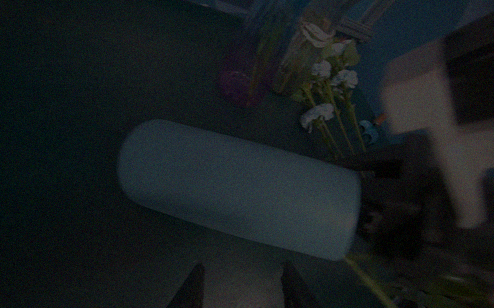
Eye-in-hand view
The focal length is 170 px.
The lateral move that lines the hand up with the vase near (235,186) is 0.007 m left.
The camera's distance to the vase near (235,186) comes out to 0.133 m.
